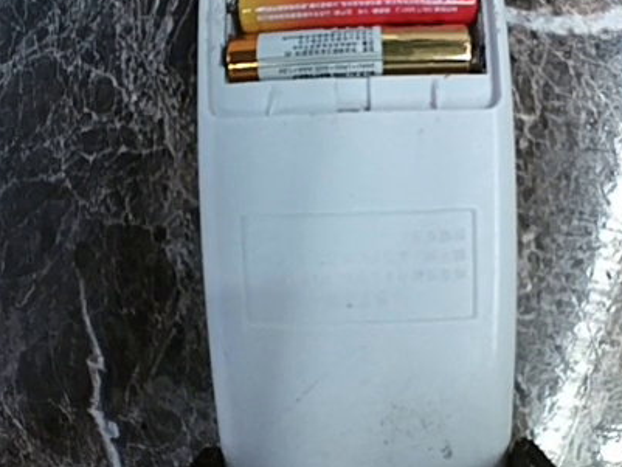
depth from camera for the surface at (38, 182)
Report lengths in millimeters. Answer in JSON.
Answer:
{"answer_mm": 114}
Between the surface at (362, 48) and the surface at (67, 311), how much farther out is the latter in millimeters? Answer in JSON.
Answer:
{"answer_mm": 31}
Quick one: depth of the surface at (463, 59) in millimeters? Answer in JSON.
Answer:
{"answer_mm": 83}
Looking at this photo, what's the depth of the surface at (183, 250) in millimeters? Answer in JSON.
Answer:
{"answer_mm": 109}
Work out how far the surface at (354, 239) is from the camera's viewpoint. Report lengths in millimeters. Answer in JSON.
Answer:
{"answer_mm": 84}
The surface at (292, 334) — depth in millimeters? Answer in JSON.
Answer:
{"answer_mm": 86}
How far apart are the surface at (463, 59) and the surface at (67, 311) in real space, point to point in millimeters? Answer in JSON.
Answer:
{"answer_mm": 101}
